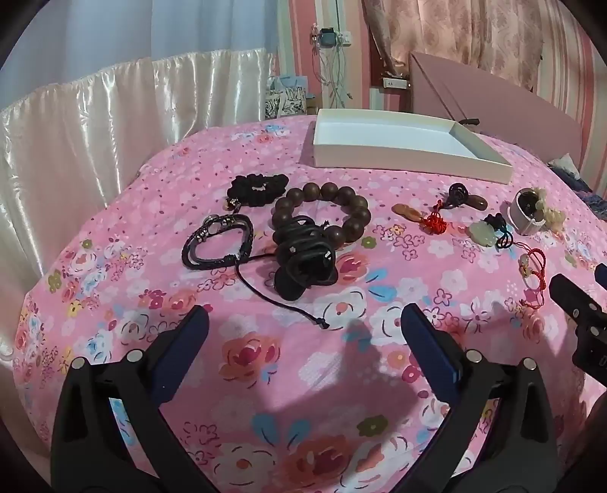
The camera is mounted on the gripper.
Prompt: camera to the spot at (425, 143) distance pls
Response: Approx. 37.4 cm

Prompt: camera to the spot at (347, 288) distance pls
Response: Approx. 16.5 cm

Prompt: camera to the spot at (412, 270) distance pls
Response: Approx. 17.0 cm

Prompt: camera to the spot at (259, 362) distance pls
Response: Approx. 12.8 cm

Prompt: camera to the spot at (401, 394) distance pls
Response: Approx. 10.5 cm

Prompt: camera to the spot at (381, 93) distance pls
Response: Approx. 115.1 cm

